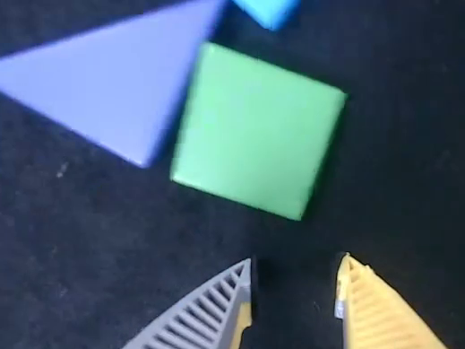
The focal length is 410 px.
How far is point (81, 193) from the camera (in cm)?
11.5
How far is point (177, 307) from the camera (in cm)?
9.9
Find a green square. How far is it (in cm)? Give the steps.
Position in the image: (257, 125)
Edge pixels: (184, 109), (324, 156)
Span in the image = sqrt((324 - 184)^2 + (156 - 109)^2) = 148 px
True span: about 3.6 cm
Distance = focal length * true span / span in the image = 410 * 3.6 / 148 = 10.0 cm
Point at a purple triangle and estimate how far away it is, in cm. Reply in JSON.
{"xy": [112, 82], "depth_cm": 9.9}
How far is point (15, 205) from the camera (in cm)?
11.7
